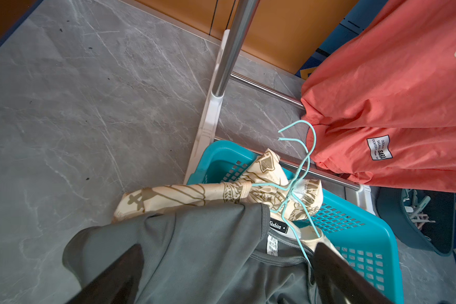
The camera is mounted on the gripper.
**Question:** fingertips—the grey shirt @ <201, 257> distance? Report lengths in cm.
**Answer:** My estimate: 10.9 cm.

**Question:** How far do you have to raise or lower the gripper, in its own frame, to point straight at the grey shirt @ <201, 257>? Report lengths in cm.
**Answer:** The gripper should go 8.8 cm down.

